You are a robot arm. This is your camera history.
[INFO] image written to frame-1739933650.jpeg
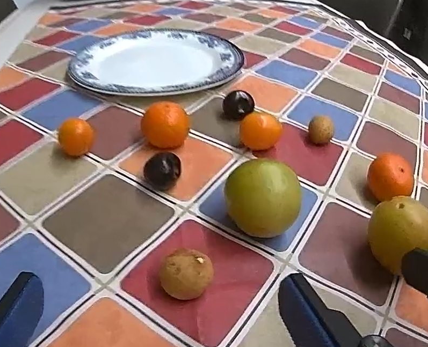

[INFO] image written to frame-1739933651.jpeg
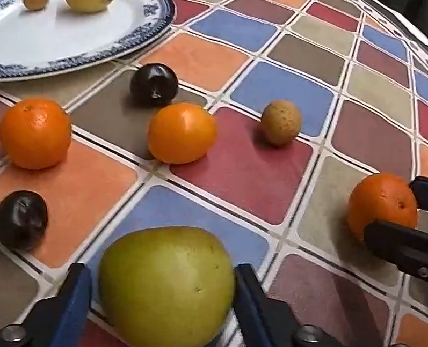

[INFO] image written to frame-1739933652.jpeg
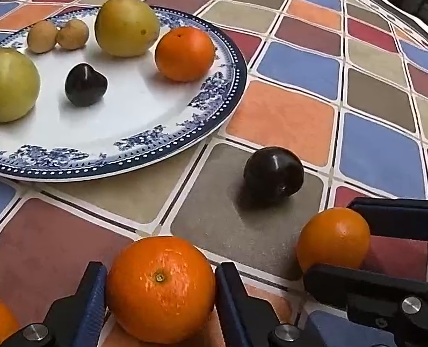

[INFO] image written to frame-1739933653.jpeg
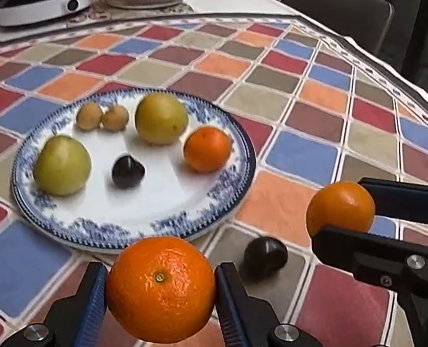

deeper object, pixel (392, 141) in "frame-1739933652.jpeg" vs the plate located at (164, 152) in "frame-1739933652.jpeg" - pixel (392, 141) in "frame-1739933652.jpeg"
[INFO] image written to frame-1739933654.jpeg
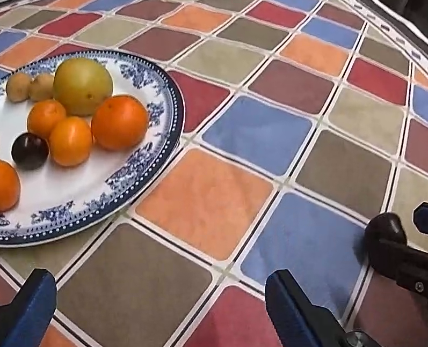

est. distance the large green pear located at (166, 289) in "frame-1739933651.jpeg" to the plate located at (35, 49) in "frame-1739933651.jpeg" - 23.5 cm
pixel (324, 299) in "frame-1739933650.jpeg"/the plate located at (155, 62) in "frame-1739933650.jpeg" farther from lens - the plate located at (155, 62) in "frame-1739933650.jpeg"
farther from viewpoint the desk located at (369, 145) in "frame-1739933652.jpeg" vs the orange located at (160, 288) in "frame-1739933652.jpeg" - the desk
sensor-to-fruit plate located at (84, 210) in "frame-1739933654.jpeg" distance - 18.5 cm
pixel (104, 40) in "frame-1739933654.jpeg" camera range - 34.3 cm
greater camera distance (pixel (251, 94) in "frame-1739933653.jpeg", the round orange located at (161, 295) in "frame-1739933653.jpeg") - pixel (251, 94) in "frame-1739933653.jpeg"
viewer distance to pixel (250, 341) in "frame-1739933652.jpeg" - 7.6 cm
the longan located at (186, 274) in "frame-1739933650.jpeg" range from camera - 16.1 cm
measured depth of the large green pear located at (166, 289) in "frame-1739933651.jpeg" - 9.1 cm
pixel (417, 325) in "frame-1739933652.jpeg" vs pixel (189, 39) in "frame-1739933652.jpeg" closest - pixel (417, 325) in "frame-1739933652.jpeg"
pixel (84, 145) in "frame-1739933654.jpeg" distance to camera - 20.9 cm
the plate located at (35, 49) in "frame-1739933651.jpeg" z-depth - 23.0 cm
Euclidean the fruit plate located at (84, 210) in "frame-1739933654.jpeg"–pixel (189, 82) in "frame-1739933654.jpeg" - 15.6 cm
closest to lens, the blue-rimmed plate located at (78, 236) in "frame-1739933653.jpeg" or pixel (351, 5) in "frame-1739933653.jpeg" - the blue-rimmed plate located at (78, 236) in "frame-1739933653.jpeg"
